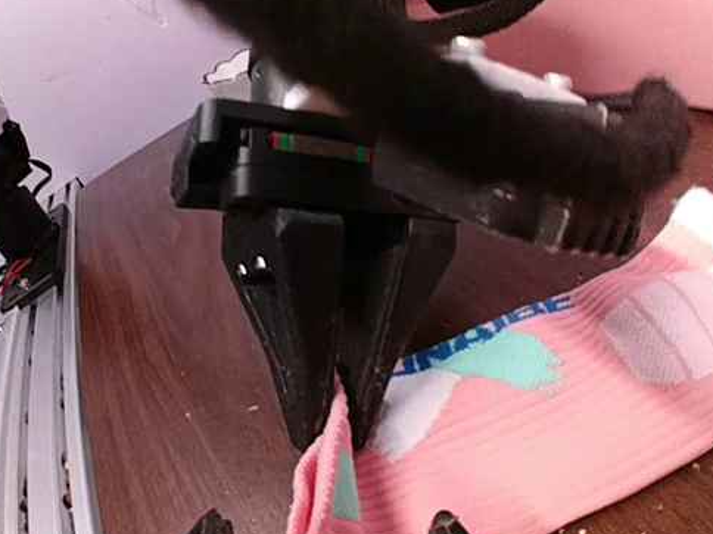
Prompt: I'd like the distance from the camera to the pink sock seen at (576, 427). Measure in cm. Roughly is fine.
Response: approximately 14 cm

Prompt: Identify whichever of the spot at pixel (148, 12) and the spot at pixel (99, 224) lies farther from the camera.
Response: the spot at pixel (148, 12)

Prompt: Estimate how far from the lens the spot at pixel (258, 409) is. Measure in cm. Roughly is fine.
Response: approximately 20 cm

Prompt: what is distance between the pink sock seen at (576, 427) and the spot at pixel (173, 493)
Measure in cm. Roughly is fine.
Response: approximately 15 cm

